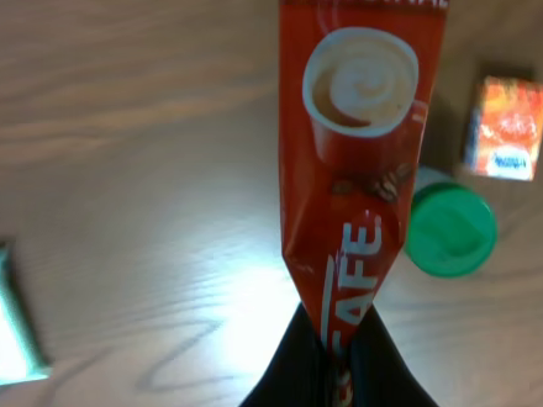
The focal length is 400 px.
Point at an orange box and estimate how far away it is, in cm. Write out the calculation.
Pixel: (511, 107)
Opposite edges: (497, 177), (517, 80)
Apparent size = sqrt((517 - 497)**2 + (177 - 80)**2) = 99 px
Physical size ~ 7.7 cm
Depth = focal length * physical size / apparent size = 400 * 7.7 / 99 = 31.1 cm
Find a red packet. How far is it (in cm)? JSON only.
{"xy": [363, 14], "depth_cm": 5.6}
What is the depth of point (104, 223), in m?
0.338
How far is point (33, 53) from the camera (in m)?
0.303
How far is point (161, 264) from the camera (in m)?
0.351
